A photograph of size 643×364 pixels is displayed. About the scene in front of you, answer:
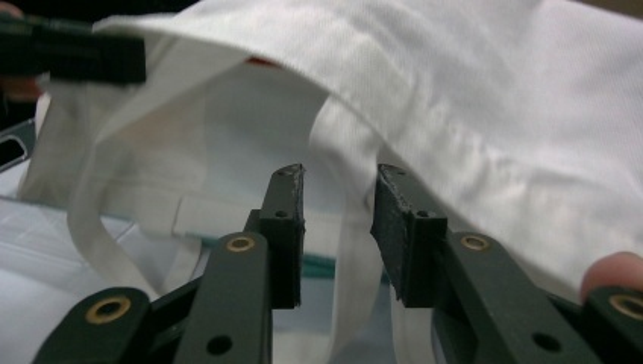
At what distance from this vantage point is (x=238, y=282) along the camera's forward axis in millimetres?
58

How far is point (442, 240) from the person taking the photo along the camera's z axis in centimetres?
7.5

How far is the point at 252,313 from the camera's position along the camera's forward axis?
0.052 m

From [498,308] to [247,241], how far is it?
0.158 ft

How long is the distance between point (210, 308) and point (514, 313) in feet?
0.161

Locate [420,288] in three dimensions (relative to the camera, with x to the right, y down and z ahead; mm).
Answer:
(24, 26, 78)

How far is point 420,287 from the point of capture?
78 mm

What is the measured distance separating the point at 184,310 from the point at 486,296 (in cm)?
5.5

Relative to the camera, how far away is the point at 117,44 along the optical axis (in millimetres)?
163

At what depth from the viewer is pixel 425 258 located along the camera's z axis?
0.077 meters

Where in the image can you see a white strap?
[352, 228]

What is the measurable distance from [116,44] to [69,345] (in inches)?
6.32

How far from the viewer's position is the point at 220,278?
6.0 cm

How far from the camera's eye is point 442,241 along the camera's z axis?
0.075 meters

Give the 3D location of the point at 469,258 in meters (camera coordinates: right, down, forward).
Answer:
(0.030, 0.015, 0.066)
